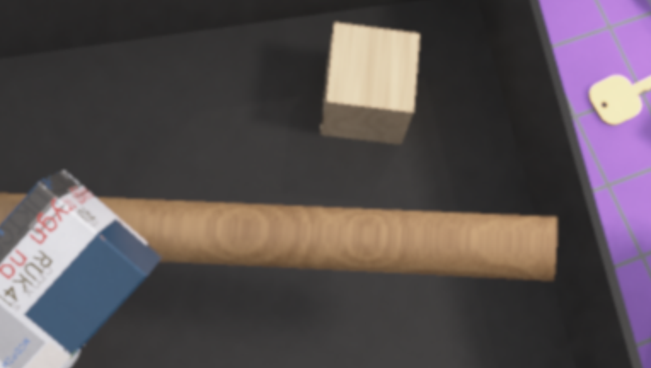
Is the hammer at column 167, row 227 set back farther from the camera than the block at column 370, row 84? no
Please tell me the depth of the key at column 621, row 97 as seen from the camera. Roughly 58.3 centimeters.
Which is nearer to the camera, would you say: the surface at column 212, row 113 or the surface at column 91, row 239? The surface at column 91, row 239 sits closer.
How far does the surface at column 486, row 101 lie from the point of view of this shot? I'd say 57.6 centimeters.
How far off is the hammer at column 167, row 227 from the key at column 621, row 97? The distance is about 26.3 centimeters.
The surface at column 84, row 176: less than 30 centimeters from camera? no
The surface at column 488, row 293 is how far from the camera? I'd say 54.2 centimeters.
